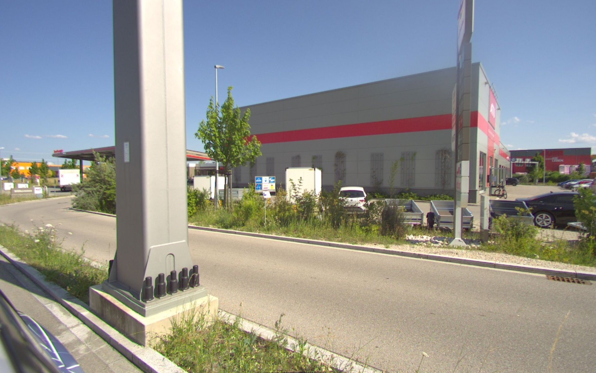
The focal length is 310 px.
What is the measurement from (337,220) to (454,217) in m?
3.95

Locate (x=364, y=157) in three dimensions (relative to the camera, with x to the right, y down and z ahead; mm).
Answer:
(5799, -2236, 25111)

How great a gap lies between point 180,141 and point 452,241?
8279 millimetres

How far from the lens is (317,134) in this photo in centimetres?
2786

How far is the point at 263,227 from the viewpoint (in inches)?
402

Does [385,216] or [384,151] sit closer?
[385,216]

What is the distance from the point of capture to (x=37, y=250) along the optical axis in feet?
21.2

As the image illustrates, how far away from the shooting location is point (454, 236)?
32.6 ft

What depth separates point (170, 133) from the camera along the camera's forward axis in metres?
3.26

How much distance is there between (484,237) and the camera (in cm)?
940

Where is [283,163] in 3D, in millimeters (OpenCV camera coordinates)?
(-995, -2097, 30378)

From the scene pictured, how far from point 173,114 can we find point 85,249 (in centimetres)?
668

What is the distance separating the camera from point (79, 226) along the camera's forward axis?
12.7 metres

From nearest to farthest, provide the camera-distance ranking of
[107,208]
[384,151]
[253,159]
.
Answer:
[253,159] → [107,208] → [384,151]

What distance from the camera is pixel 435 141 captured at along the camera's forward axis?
71.6ft

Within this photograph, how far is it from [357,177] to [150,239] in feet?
62.8

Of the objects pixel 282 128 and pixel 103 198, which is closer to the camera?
pixel 103 198

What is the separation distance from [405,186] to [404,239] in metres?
16.4

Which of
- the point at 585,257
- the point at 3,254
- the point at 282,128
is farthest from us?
the point at 282,128

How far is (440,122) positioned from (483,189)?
23.9ft

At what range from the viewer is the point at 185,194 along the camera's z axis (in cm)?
341

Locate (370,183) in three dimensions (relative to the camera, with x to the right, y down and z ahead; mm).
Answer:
(6214, -150, 24862)

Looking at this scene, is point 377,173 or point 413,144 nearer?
point 413,144
